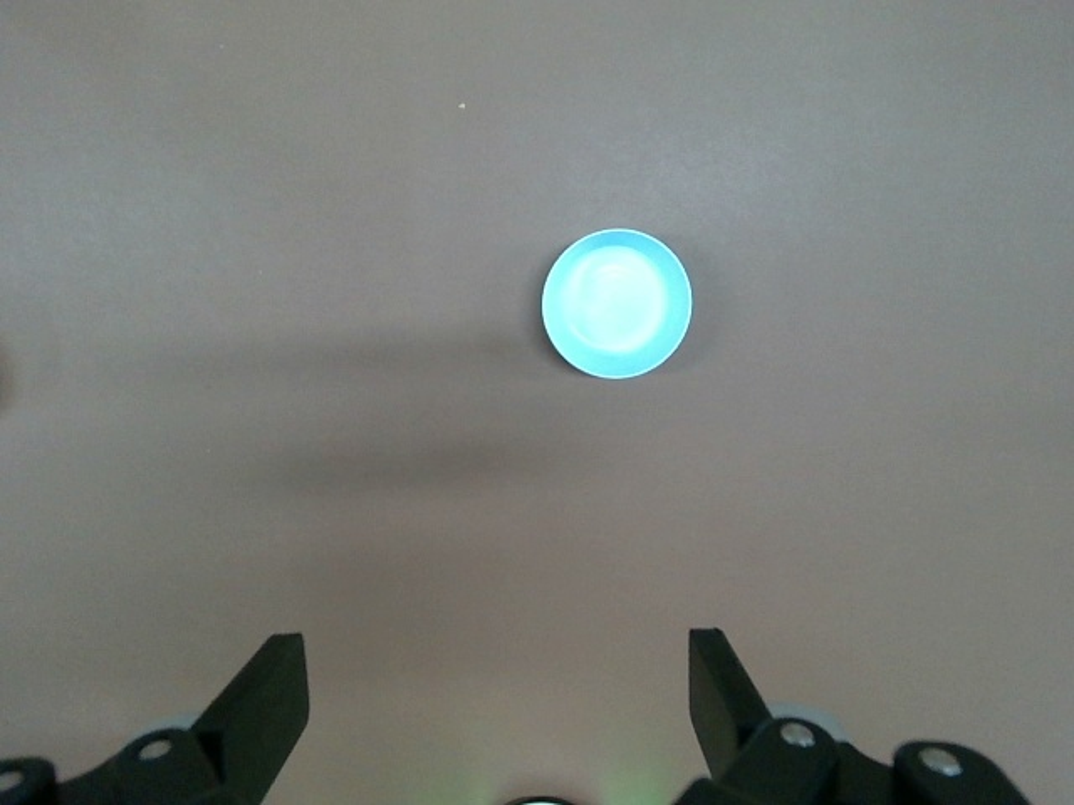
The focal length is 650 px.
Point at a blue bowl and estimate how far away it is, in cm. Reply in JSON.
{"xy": [616, 304], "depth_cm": 55.8}
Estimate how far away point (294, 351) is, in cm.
58.4
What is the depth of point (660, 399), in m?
0.578
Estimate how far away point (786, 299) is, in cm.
55.1
